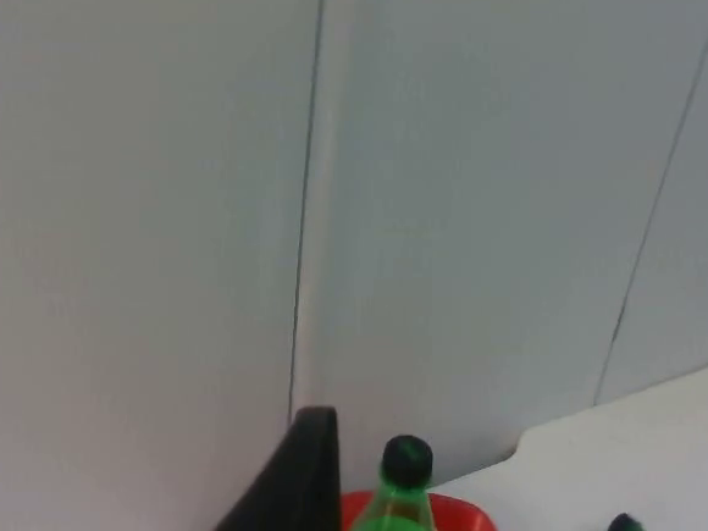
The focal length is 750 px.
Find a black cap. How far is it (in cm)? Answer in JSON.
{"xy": [407, 463], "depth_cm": 43.5}
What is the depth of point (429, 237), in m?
0.614
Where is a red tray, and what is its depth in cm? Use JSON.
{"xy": [453, 513], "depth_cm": 69.6}
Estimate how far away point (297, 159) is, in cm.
52.1
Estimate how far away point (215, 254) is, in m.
0.525
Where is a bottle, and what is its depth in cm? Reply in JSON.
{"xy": [398, 507], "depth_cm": 44.3}
